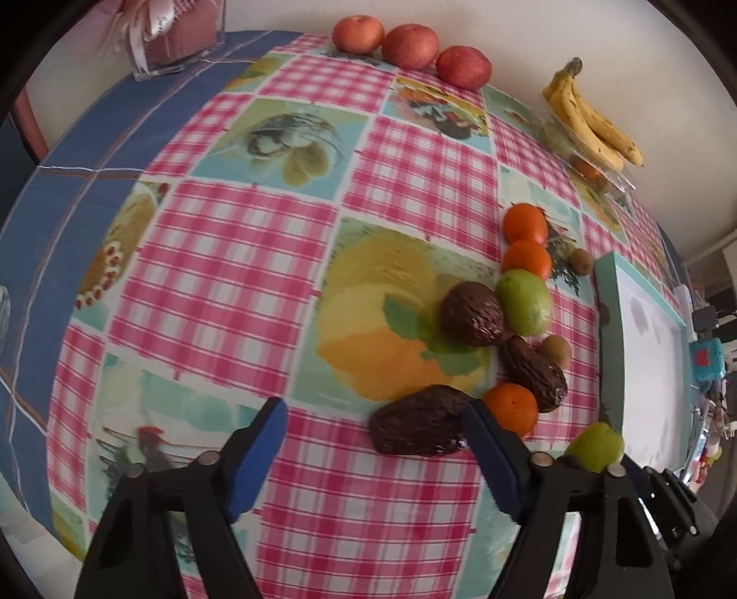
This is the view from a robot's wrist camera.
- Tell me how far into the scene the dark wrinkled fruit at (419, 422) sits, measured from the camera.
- Approximately 12.4 cm.
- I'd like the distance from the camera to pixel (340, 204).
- Approximately 17.4 cm.
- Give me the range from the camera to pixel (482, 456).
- Approximately 8.9 cm.
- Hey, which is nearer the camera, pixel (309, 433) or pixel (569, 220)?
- Pixel (309, 433).
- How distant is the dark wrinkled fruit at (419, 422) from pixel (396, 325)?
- Approximately 5.9 cm.
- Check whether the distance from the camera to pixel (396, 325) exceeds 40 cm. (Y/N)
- N.
